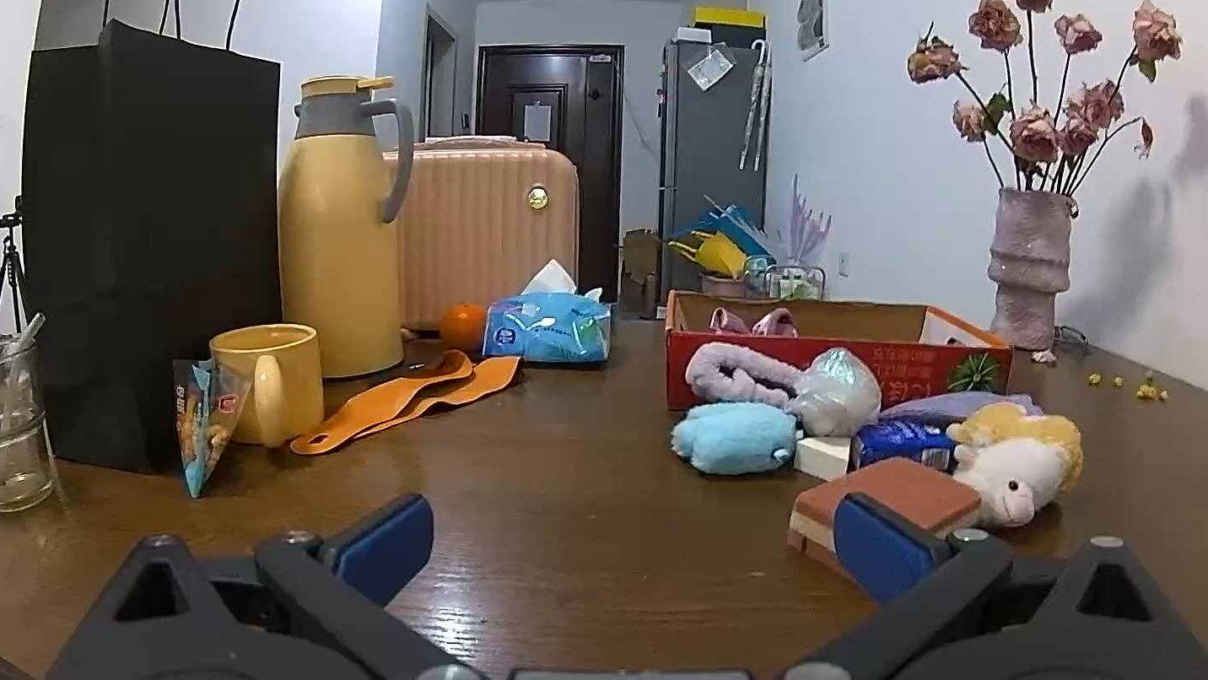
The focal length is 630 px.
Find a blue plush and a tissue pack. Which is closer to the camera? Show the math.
Blue plush: pixel (731, 440), depth: about 41.7 cm
Tissue pack: pixel (552, 330), depth: about 66.4 cm
Comparison: 41.7 < 66.4
Closer to the camera: blue plush
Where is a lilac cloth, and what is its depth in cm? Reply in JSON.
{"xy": [735, 371], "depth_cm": 48.4}
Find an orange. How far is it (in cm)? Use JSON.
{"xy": [463, 321], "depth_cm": 70.7}
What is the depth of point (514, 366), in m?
0.619
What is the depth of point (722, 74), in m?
3.180
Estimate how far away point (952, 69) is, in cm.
67.2
